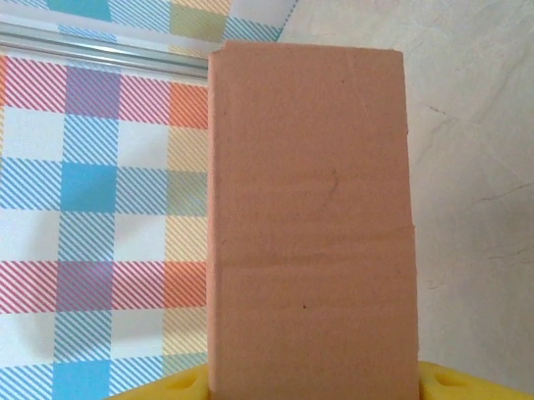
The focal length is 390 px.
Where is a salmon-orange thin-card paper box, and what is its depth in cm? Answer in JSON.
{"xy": [312, 272], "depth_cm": 7.4}
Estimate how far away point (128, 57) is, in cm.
70.4
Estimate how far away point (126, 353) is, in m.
0.690
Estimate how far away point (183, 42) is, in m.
0.688
